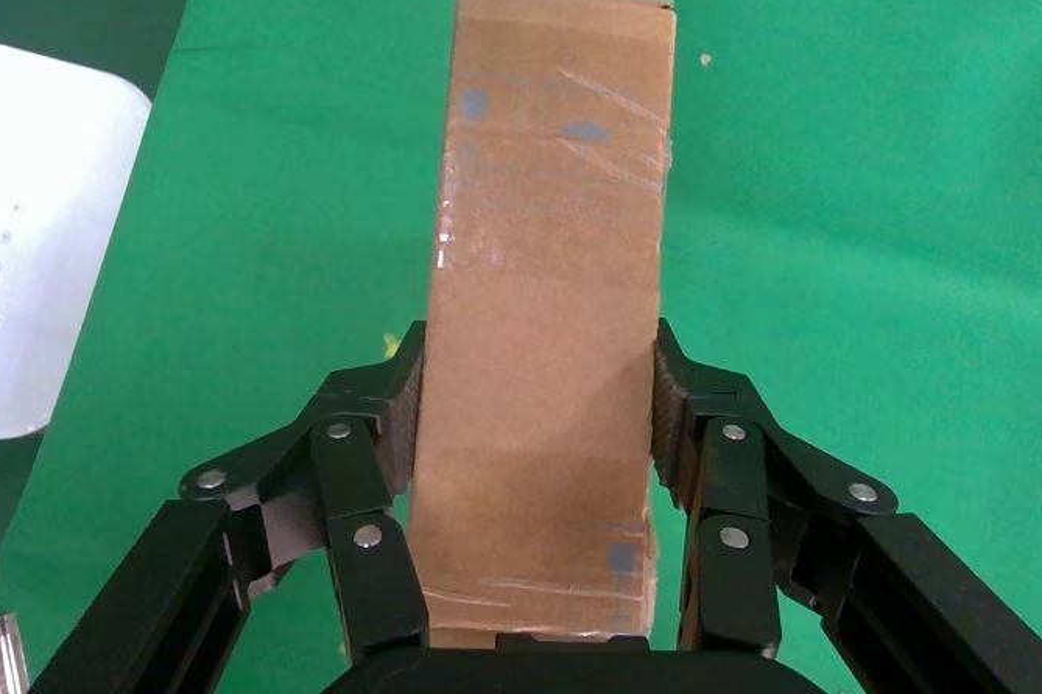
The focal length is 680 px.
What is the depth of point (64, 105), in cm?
41.8
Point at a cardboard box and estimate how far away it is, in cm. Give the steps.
Location: (533, 539)
Edge pixels: (429, 313), (656, 322)
Size in the image = sqrt((656 - 429)**2 + (322 - 313)**2) = 227 px
Physical size ~ 4.9 cm
Depth = focal length * physical size / size in the image = 680 * 4.9 / 227 = 14.7 cm
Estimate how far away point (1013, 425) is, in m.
0.36
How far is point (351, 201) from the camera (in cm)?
39.4
